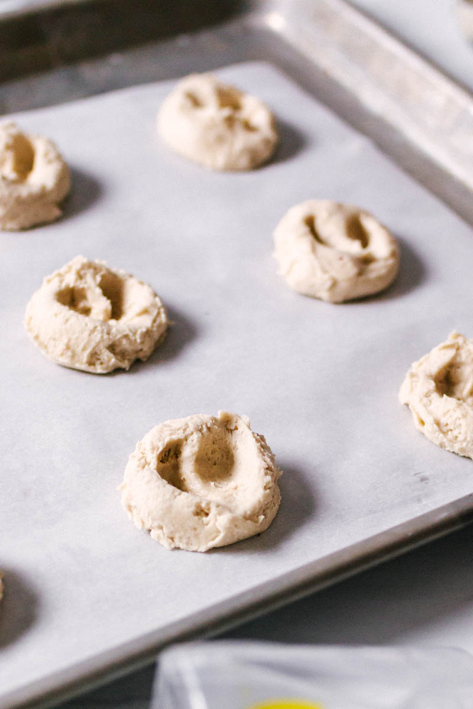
How far away from the viewer does the cookie dough ball at <201, 482> sit?
Answer:
approximately 389 millimeters
the cookie dough ball at <201, 482>, width
Answer:
approximately 50 millimeters
